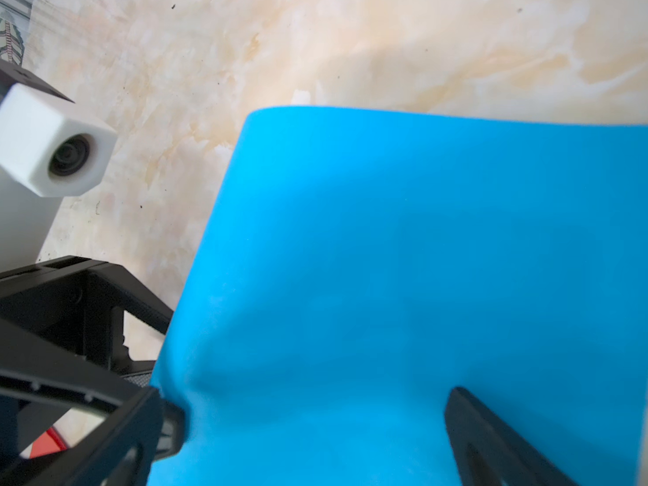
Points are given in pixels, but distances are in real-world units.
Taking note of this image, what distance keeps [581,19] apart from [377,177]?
72 mm

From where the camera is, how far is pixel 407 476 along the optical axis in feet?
0.316

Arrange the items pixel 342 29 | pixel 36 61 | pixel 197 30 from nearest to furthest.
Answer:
pixel 342 29, pixel 197 30, pixel 36 61

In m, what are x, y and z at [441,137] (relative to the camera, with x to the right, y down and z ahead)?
(0.041, -0.034, 0.106)

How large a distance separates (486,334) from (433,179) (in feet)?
0.162

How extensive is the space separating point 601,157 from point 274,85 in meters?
0.136

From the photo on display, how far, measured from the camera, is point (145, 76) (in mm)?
232

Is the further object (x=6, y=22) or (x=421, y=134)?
(x=6, y=22)

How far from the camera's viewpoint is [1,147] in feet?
0.276

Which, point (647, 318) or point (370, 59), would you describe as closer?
point (647, 318)

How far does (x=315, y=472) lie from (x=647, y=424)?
91 mm

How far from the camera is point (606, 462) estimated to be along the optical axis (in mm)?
78

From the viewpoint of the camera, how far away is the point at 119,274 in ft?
0.451

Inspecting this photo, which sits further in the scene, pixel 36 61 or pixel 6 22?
pixel 6 22

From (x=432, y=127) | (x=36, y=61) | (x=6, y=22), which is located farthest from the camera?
(x=6, y=22)

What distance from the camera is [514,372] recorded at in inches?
3.49

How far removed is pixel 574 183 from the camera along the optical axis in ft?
0.290

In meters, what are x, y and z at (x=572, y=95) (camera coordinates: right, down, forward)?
(0.074, -0.041, 0.093)

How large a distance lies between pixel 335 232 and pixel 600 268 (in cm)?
7.7

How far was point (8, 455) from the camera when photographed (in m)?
0.088

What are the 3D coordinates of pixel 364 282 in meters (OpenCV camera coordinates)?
(0.014, 0.014, 0.110)

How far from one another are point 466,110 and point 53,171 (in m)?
0.146

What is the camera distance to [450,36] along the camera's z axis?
0.113 metres
